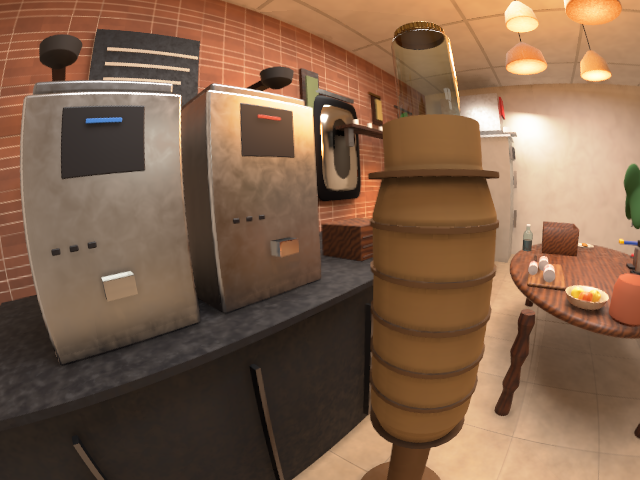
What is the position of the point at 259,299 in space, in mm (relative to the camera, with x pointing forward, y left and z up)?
(1171, 248, -244)

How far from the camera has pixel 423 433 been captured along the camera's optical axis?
2.384 feet

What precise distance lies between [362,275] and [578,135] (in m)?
5.85

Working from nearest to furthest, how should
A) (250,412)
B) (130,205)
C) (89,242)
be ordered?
1. (89,242)
2. (130,205)
3. (250,412)

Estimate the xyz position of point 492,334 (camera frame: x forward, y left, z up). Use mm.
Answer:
(2448, -1703, -933)

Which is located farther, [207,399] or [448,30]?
[448,30]

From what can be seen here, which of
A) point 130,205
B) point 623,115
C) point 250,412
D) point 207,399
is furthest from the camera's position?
point 623,115

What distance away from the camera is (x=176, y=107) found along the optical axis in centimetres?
83.3

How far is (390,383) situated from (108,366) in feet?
2.75

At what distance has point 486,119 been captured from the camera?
15.286 ft

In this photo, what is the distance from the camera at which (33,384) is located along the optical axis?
18.73 inches

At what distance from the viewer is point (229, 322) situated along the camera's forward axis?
1.00m

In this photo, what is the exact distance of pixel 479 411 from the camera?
1.51m

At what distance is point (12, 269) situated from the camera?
1.28 m

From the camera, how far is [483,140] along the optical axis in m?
4.69

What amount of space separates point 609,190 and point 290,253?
6.30 meters

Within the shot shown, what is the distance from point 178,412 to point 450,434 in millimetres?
904

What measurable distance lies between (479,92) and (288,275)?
624.4 cm

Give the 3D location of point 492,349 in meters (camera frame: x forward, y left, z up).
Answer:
(2.197, -1.552, -0.985)

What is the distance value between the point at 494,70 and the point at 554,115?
162.3 cm

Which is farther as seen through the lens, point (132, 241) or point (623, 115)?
point (623, 115)

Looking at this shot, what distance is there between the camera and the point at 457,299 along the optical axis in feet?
2.11
